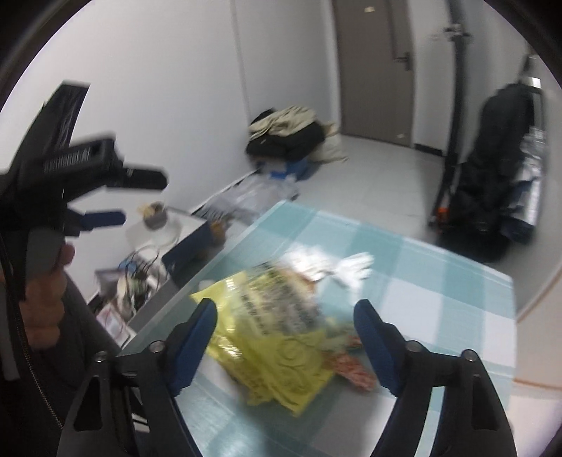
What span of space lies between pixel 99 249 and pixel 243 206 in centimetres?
68.6

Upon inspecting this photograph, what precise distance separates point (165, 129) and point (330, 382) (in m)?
1.040

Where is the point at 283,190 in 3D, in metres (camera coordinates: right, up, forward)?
(-0.010, 0.262, 1.064)

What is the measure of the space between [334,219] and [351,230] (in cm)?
3.5

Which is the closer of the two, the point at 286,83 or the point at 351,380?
the point at 351,380

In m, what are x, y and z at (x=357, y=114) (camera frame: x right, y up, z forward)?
(0.767, 1.381, 1.957)

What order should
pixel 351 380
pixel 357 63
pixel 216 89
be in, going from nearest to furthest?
pixel 351 380
pixel 216 89
pixel 357 63

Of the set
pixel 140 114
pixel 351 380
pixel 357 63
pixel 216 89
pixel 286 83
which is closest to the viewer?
pixel 351 380

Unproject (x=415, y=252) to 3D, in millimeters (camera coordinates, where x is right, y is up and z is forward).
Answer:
(177, -14, 258)

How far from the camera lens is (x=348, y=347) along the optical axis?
17.4 cm

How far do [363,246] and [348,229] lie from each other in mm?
39

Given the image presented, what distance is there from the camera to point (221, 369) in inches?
7.00

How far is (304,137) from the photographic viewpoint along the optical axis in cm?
106.2

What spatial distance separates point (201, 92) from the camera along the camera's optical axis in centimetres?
81.8

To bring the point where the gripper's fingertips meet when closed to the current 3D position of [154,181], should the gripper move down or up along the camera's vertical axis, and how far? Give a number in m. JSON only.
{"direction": "up", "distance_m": 0.081}

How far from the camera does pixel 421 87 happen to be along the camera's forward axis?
1.355m

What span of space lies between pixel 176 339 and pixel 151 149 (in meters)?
0.966

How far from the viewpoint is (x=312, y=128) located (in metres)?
1.117

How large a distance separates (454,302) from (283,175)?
1.238 m

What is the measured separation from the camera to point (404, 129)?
176.4 cm

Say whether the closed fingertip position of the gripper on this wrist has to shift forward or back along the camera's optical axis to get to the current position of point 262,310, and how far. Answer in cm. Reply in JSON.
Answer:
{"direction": "forward", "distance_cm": 3.4}

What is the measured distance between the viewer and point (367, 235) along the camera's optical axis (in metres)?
0.294

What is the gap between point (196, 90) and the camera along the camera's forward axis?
0.789 meters

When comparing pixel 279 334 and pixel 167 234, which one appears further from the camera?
pixel 167 234

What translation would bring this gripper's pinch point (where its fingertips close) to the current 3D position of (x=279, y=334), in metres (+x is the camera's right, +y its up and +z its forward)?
(-0.006, -0.038, 0.036)

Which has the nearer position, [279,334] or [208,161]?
[279,334]

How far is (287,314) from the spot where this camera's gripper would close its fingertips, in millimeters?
51
